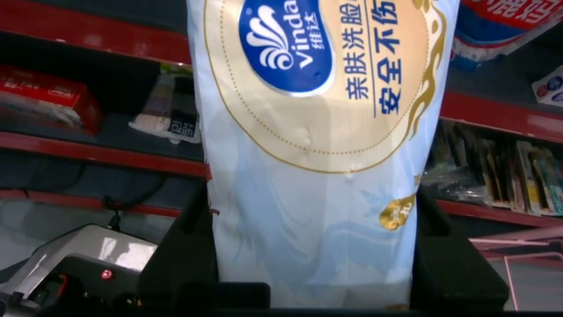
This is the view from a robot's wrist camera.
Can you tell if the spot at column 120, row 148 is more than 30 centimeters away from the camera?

yes

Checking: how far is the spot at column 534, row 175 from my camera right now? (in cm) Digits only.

88.5

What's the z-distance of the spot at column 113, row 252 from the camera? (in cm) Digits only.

85.3

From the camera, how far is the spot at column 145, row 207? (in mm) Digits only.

1032

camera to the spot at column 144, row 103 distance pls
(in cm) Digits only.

73.6

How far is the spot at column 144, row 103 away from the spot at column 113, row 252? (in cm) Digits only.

45.9

